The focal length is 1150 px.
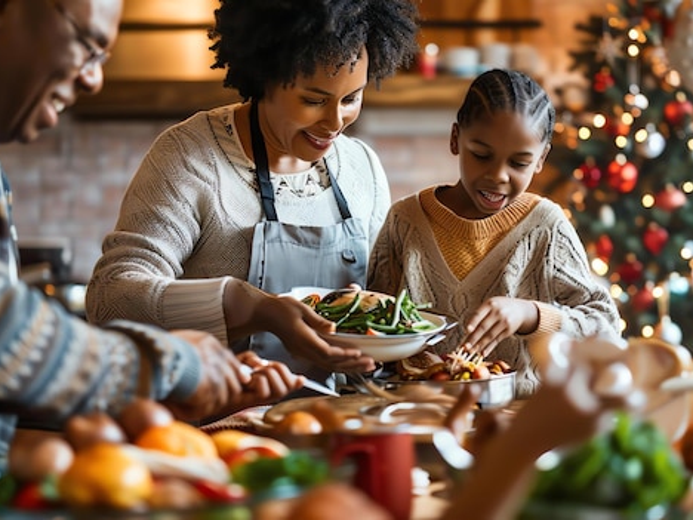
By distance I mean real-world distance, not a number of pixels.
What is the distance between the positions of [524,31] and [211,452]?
5479mm

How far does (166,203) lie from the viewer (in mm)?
2340

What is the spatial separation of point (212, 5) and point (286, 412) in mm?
5034

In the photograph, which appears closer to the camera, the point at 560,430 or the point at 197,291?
the point at 560,430

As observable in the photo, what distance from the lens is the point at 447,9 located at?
638 centimetres

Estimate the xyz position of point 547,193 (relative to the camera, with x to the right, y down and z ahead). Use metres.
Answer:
(1.00, -0.33, 5.71)

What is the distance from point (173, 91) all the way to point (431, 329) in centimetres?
437

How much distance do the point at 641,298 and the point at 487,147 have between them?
9.77 feet

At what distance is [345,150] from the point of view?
105 inches

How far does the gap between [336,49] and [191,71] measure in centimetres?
436

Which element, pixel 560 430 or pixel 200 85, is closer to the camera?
pixel 560 430

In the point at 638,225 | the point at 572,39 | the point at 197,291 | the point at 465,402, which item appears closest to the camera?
the point at 465,402

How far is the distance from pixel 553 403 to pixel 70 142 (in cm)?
586

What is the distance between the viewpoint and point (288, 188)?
2483 millimetres

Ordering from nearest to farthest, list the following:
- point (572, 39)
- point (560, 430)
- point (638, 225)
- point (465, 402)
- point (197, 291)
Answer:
point (560, 430)
point (465, 402)
point (197, 291)
point (638, 225)
point (572, 39)

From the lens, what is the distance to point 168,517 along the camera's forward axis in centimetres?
89

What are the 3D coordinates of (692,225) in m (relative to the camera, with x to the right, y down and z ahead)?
(1.54, -0.15, 5.09)

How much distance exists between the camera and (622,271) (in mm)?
5185

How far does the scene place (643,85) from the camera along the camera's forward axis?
5.32 m

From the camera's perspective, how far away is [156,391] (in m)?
1.26

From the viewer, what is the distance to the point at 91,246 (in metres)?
6.52

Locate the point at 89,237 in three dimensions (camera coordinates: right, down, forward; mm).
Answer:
(-1456, -126, 6500)
